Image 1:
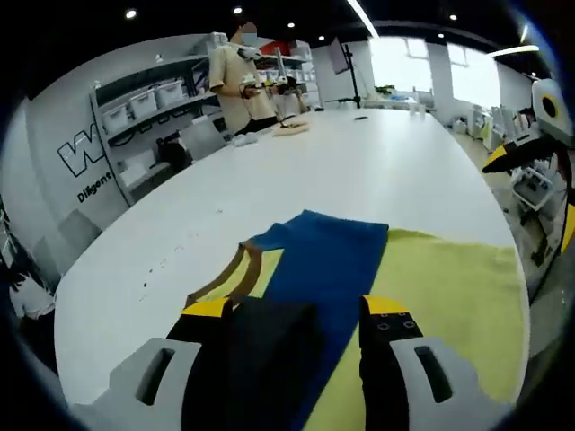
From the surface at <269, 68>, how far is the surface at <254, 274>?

Around 145.8 inches

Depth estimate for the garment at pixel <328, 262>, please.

Around 9.2 inches

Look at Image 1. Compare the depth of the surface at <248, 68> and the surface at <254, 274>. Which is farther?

The surface at <248, 68>

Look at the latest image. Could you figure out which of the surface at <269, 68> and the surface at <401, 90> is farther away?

The surface at <401, 90>

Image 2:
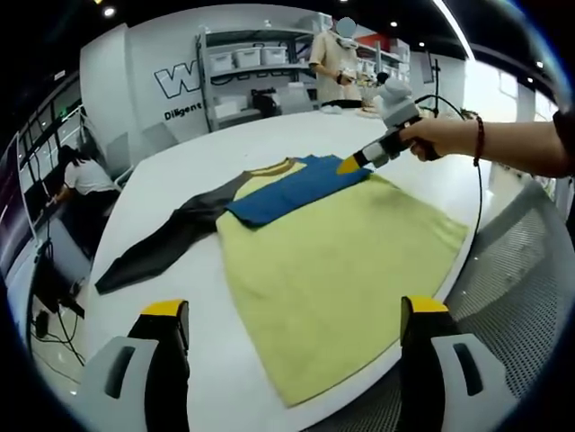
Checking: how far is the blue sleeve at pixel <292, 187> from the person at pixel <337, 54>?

Around 57.5 inches

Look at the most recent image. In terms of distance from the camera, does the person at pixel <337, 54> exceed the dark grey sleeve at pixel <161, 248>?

Yes

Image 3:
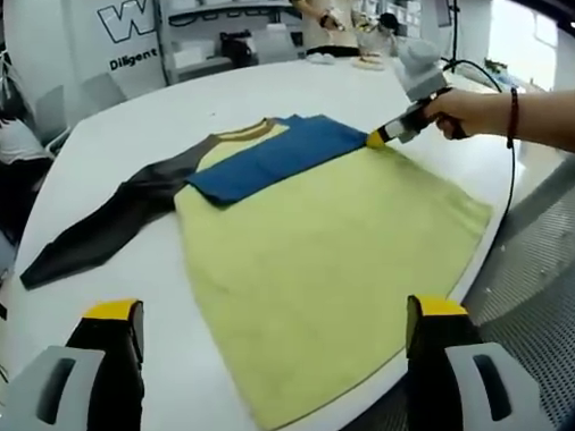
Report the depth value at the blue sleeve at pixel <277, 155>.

Around 14.2 inches

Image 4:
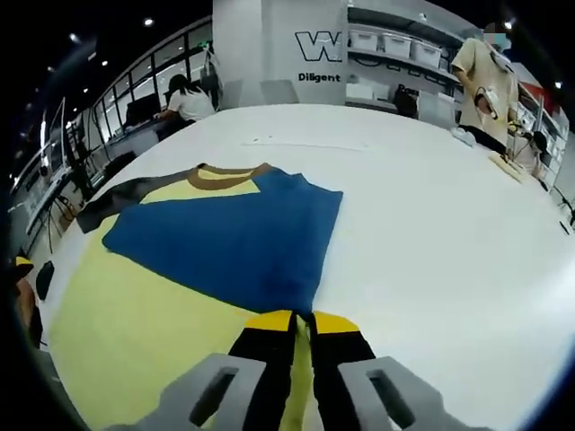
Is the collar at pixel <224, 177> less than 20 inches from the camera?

Yes

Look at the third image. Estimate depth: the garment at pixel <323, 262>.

Around 8.8 inches

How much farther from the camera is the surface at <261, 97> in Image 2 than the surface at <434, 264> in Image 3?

72.7 inches

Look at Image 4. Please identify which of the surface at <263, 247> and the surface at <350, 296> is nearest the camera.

The surface at <350, 296>

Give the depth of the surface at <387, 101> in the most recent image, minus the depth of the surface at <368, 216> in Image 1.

50.0 inches

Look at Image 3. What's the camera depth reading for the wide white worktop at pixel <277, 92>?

Around 25.5 inches

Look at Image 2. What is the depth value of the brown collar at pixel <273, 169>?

Around 17.5 inches

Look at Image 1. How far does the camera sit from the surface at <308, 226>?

Around 11.7 inches

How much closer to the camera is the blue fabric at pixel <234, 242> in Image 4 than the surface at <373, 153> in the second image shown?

5.4 inches

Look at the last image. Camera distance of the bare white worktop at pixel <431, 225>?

Around 7.1 inches

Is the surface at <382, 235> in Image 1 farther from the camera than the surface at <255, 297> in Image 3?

Yes

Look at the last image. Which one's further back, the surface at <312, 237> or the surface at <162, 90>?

The surface at <162, 90>

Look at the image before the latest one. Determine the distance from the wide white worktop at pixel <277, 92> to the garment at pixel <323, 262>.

Around 23.2 inches

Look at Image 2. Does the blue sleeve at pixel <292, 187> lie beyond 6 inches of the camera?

Yes

